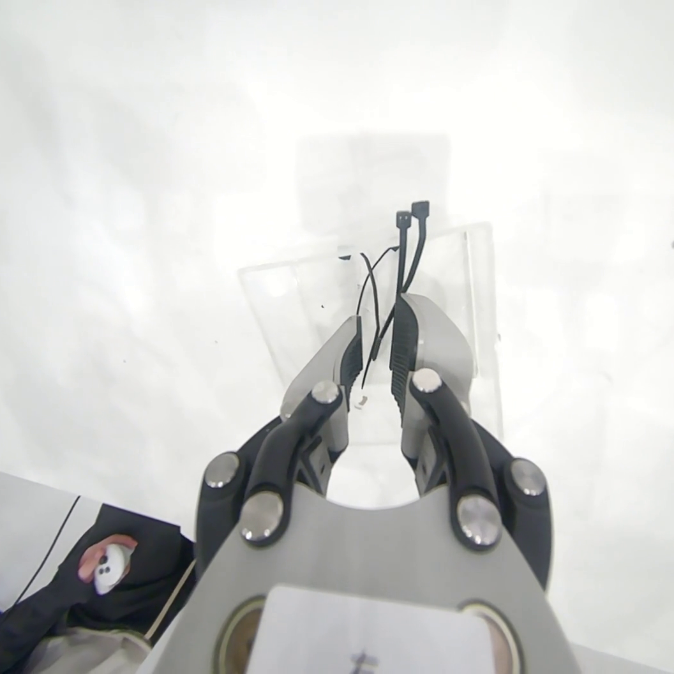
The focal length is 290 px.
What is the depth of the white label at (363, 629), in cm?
4.3
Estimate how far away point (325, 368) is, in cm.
9.8
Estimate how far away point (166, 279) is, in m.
0.162
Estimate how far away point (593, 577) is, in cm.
20.6
